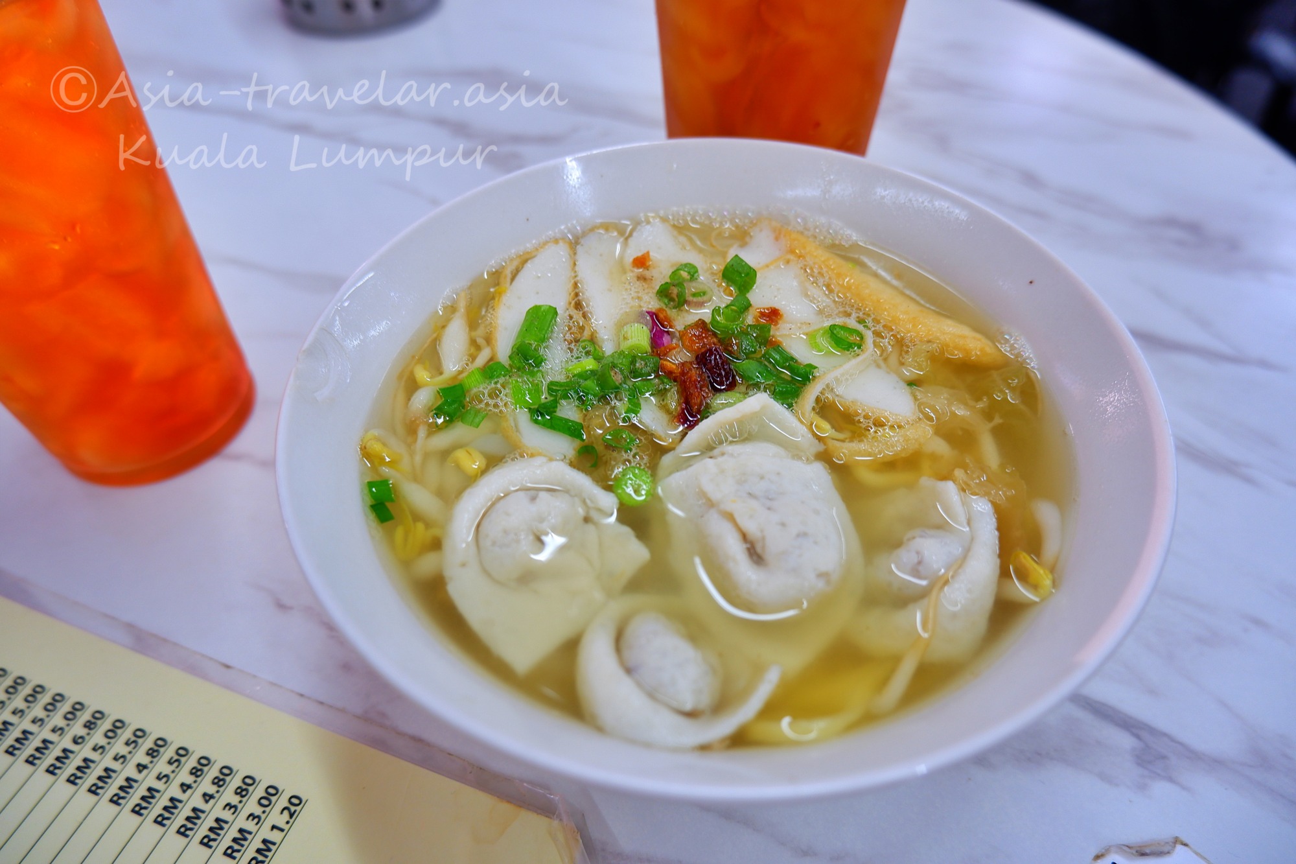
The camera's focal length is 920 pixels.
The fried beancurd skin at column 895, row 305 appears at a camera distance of 25.4 centimeters.
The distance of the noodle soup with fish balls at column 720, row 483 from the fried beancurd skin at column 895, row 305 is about 8.1 centimeters.
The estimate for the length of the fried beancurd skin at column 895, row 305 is 7.3 centimeters.
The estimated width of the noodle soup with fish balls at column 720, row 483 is 17.2 centimeters.
